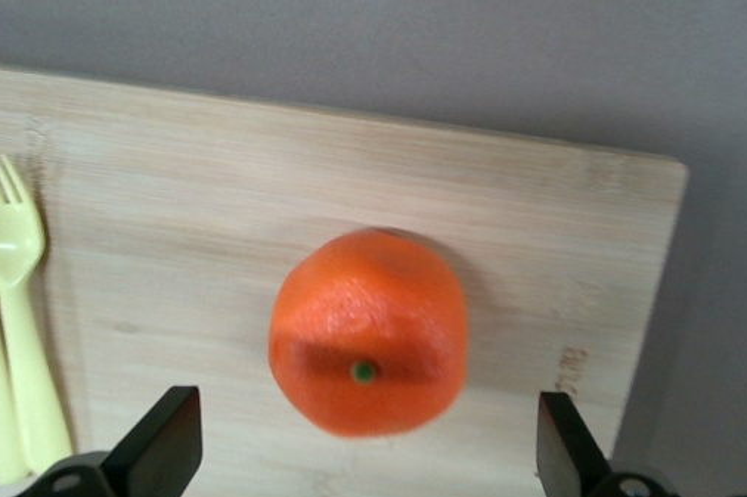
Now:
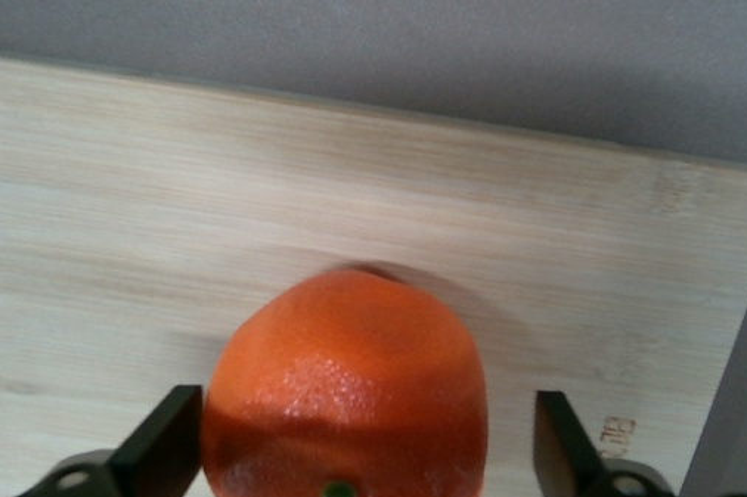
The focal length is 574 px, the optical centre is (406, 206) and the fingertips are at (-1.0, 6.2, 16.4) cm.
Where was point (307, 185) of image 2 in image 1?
[339, 171]
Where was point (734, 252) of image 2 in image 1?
[650, 219]
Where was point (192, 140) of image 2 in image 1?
[258, 141]
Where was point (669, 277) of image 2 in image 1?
[604, 238]
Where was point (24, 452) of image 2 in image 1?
[125, 379]
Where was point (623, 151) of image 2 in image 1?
[565, 145]
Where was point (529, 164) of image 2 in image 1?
[497, 155]
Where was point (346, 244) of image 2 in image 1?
[366, 214]
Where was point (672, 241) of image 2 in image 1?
[605, 210]
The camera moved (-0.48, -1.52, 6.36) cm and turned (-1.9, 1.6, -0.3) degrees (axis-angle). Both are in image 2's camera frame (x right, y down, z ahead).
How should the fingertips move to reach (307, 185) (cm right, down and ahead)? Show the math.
In image 1: (339, 171)
Lens distortion: small
Without the rotation = (339, 171) rotated by (1.9, -1.6, 0.3) degrees = (323, 151)
Disparity in y = 151 - 185 = -34 px
Pixels from centre = 151 - 206 = -55 px
Depth = (focal length * move down - pixels from centre * move ahead) / disparity = (574 * (-1.52) - (-55) * 6.36) / (-34) = (-872.48 - (-349.8)) / (-34) = -522.68 / (-34) = 15.4 cm
Right of the camera = (x - centre x) * depth / focal length = (307 - 406) * 15.4 / 574 = -2.7 cm
Down from the camera = (y - centre y) * depth / focal length = (185 - 206) * 15.4 / 574 = -0.6 cm
From the fingertips = (right, down, depth) - fingertips = (-2.7, -0.6, 15.4) - (-1.0, 6.2, 16.4) = (-1.7, -6.8, -1.0) cm
Between the fingers? no
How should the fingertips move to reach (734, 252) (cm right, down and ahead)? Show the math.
In image 1: (650, 219)
Lens distortion: small
Without the rotation = (650, 219) rotated by (1.9, -1.6, 0.3) degrees = (631, 201)
Disparity in x = 631 - 734 = -103 px
Pixels from centre = 631 - 406 = 225 px
Depth = (focal length * move right - pixels from centre * move ahead) / disparity = (574 * (-0.48) - 225 * 6.36) / (-103) = (-275.52 - 1431) / (-103) = -1706.52 / (-103) = 16.6 cm
Right of the camera = (x - centre x) * depth / focal length = (734 - 406) * 16.6 / 574 = 9.5 cm
Down from the camera = (y - centre y) * depth / focal length = (252 - 206) * 16.6 / 574 = 1.3 cm
From the fingertips = (right, down, depth) - fingertips = (9.5, 1.3, 16.6) - (-1.0, 6.2, 16.4) = (10.5, -4.9, 0.2) cm
Between the fingers? no
